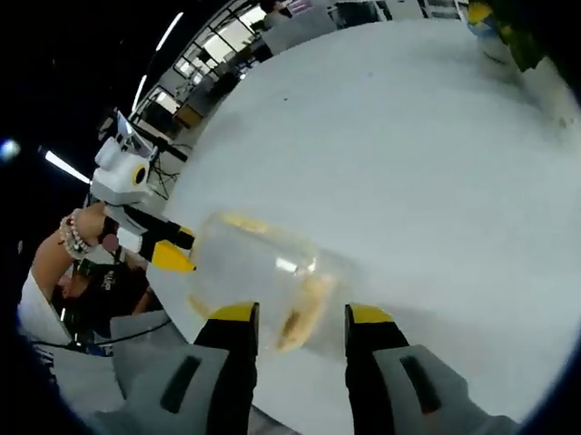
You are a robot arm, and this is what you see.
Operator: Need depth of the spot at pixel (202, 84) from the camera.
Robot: 3561 mm.
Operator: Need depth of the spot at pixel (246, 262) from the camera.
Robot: 268 mm.
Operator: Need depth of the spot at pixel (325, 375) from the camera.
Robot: 154 mm.
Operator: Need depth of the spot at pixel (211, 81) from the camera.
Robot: 3653 mm.
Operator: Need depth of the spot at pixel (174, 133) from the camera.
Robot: 3951 mm.
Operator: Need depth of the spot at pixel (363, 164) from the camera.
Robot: 224 mm.
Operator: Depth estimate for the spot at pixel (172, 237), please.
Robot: 228 mm.
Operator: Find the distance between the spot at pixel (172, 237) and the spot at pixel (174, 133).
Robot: 5388 mm.
